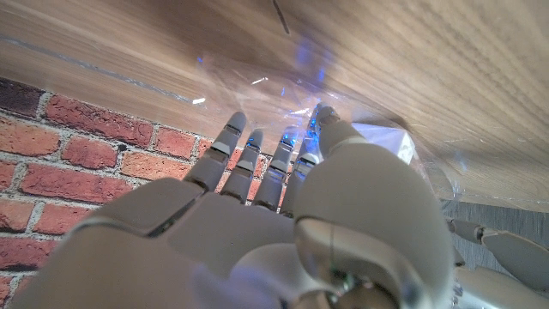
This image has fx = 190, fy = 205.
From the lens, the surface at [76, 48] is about 17.9 cm away.
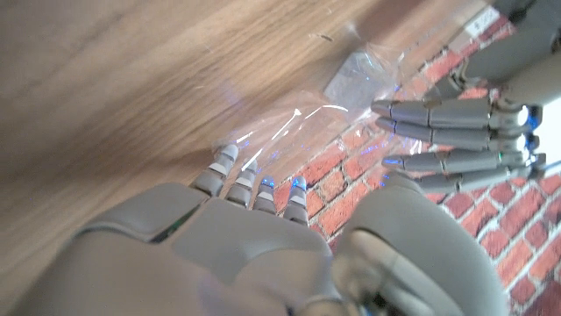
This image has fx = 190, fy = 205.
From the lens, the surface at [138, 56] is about 10.0 cm away.
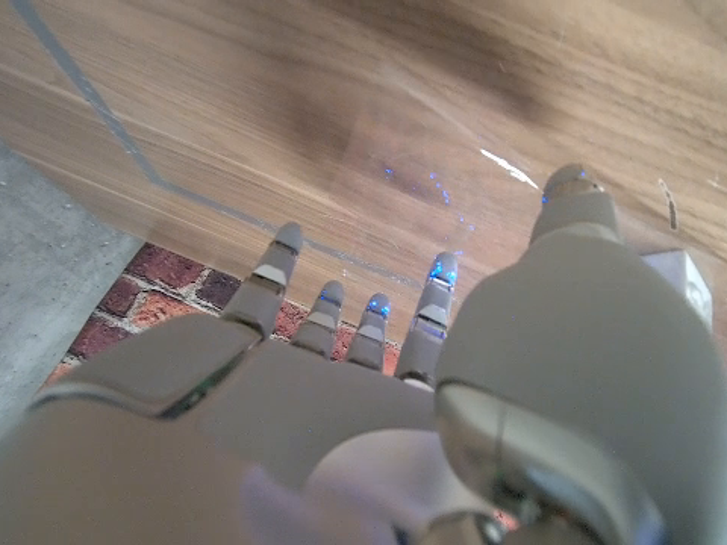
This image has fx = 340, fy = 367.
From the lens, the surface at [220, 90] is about 21.0 cm away.
